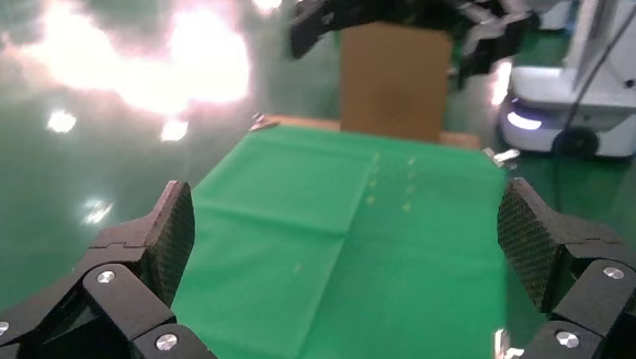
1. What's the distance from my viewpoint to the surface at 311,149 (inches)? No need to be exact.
44 in
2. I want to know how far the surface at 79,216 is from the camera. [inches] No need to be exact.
86 in
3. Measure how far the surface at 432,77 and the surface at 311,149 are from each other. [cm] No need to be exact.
93 cm
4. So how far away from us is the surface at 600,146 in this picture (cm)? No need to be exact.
235 cm
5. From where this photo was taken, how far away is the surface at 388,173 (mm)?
1025 mm
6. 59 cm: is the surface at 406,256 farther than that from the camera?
yes
